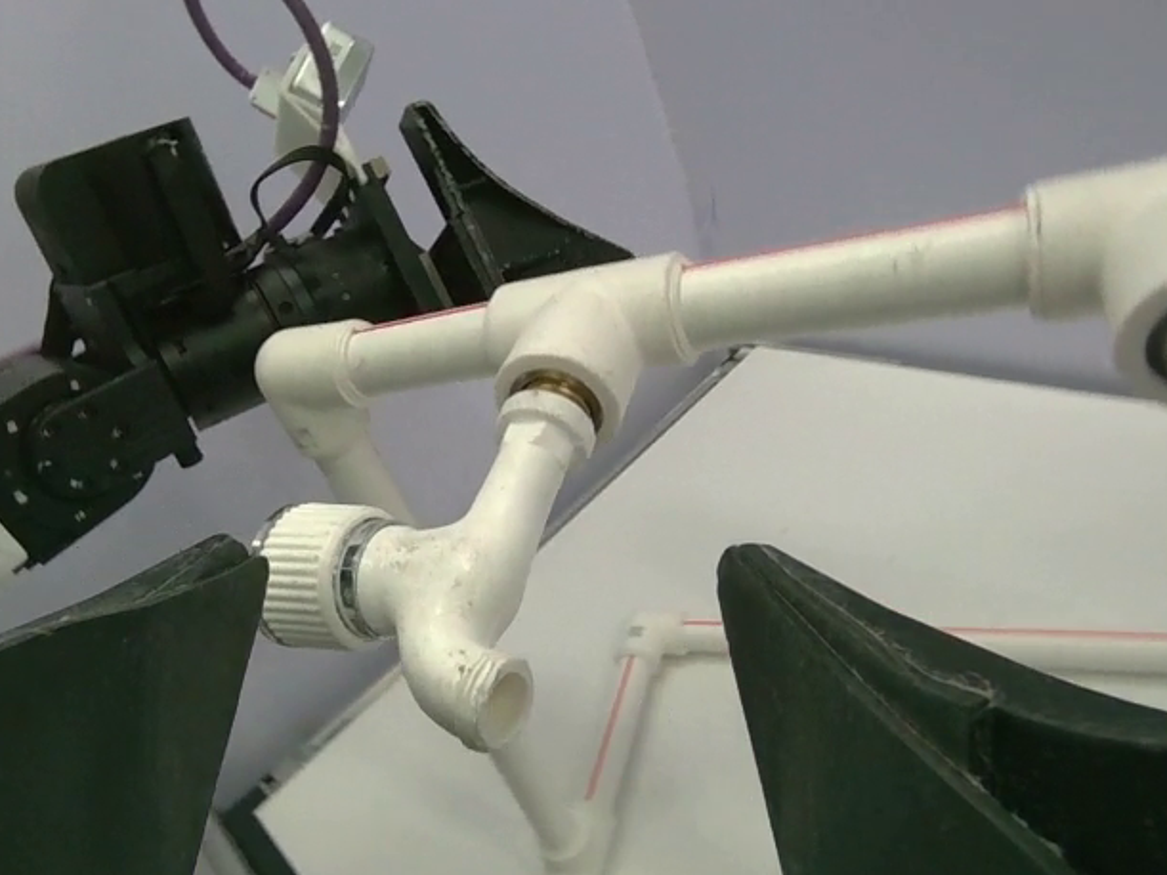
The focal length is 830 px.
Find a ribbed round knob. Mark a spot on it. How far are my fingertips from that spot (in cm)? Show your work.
Where the fingertips would meet: at (487, 556), depth ≈ 14.9 cm
Ribbed round knob: at (308, 535), depth ≈ 20.0 cm
Ahead = object depth - fingertip depth = 20.0 - 14.9 = 5.1 cm
Right of the fingertips ≈ -4.4 cm
Down from the fingertips ≈ 0.1 cm
Distance = sqrt(ahead^2 + right^2 + down^2) = sqrt(5.1^2 + (-4.4)^2 + 0.1^2) = 6.7 cm
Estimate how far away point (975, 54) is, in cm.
60.2
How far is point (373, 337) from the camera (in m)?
0.288
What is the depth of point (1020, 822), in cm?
6.4
